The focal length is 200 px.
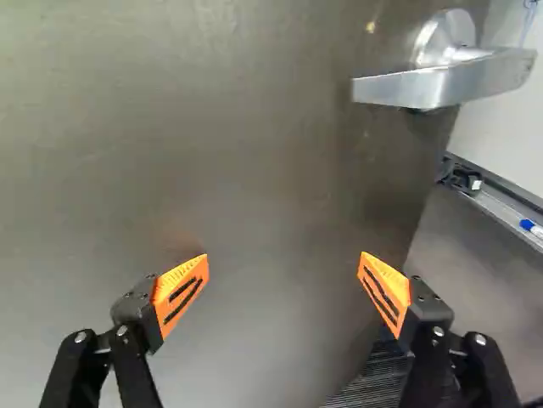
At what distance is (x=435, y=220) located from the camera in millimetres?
946

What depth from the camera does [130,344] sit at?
97 mm

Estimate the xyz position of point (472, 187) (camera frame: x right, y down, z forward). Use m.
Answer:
(0.558, -0.072, 0.574)

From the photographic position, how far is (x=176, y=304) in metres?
0.142

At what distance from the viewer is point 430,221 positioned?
3.183ft

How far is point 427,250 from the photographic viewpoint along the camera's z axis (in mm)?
1002

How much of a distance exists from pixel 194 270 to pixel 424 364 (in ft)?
0.497

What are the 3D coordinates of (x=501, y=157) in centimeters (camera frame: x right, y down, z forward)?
(60.3, -14.8, 53.3)

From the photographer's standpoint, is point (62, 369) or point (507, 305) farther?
point (507, 305)

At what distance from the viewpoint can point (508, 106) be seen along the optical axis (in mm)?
486

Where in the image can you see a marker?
(532, 228)

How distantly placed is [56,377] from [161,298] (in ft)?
0.169

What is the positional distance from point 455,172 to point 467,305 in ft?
1.888

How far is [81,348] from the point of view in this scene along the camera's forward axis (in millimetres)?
95

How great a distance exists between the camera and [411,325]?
0.365 ft

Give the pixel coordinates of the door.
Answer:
(230,162)

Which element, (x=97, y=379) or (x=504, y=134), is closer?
(x=97, y=379)

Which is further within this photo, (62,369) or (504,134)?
(504,134)

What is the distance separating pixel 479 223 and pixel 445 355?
945 mm
